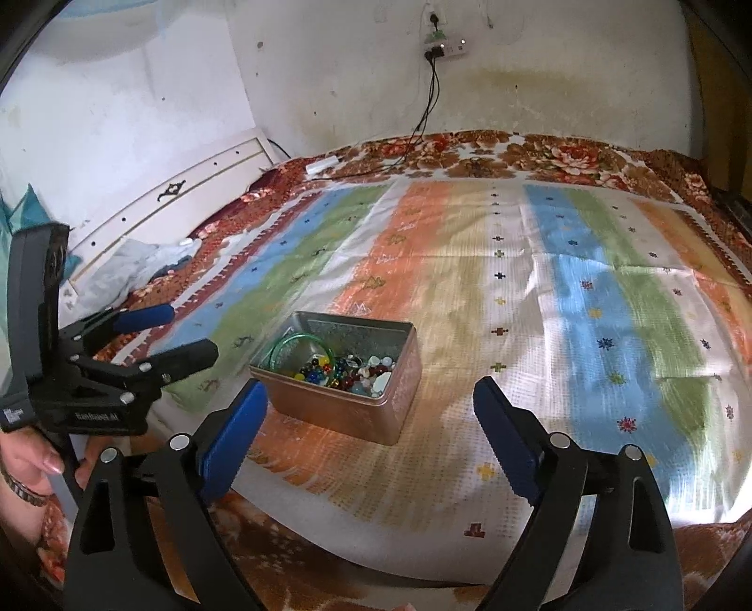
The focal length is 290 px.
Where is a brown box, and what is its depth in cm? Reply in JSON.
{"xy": [361, 416], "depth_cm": 21.6}
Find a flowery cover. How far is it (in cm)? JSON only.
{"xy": [546, 266], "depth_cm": 37.7}
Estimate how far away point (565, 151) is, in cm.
71.9
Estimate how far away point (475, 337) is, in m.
0.315
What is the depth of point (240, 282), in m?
0.531
